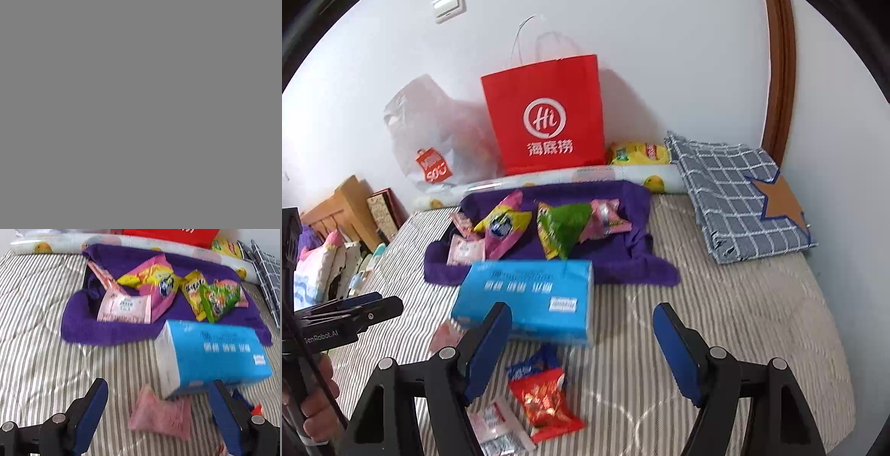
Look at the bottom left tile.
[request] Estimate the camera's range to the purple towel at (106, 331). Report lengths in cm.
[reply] 23.6 cm
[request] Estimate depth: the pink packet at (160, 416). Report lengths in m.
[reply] 0.195 m
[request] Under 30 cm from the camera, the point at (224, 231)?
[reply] no
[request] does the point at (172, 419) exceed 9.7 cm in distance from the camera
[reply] yes
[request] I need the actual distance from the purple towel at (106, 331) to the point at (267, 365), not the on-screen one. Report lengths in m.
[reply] 0.231 m
